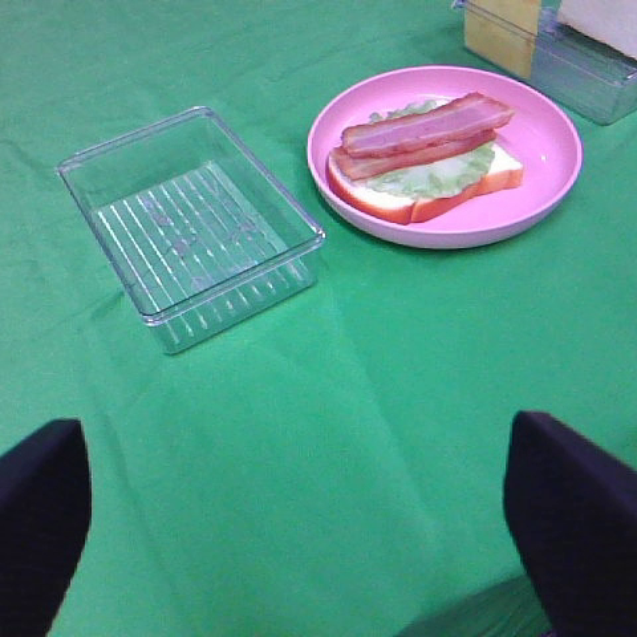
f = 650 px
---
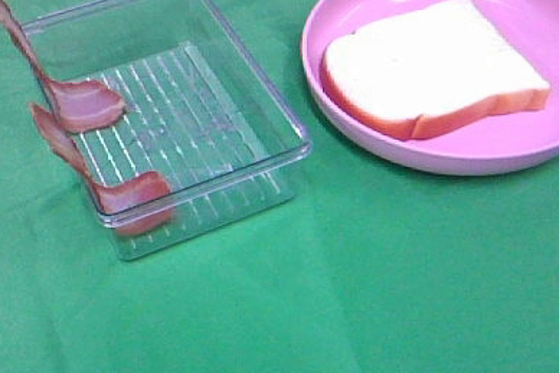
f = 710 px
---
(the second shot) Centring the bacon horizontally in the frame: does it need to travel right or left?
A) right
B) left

A

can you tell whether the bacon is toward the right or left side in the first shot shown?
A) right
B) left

A

